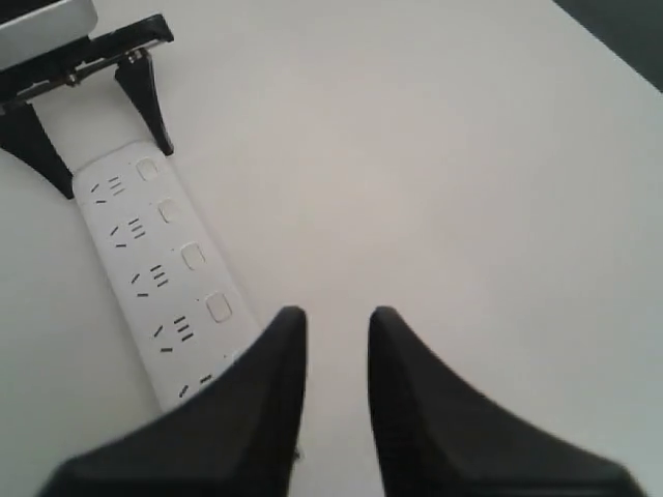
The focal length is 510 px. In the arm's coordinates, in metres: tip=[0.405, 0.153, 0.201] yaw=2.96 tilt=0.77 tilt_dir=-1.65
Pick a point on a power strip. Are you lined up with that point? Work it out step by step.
Power strip: at (190, 320)
Going straight down, the gripper lands at: (358, 420)
Error right in the picture ≈ -0.106 m
Error up in the picture ≈ 0.058 m
Picture right, in the arm's axes = (cos(yaw), sin(yaw)) = (cos(2.96), sin(2.96)) = (-0.984, 0.181)
Picture up, in the arm's axes = (-sin(yaw), cos(yaw)) = (-0.181, -0.984)
Move = error right × picture right + error up × picture up = -0.106 × (-0.984, 0.181) + 0.058 × (-0.181, -0.984) = (0.094, -0.076) m
New position = tip + move = (0.405, 0.153) + (0.094, -0.076) = (0.499, 0.077) m
Distance to move = √(0.094² + (-0.076)²) = 0.121 m
Lined up (within 0.02 m)? 0.121 ≥ 0.02, so no
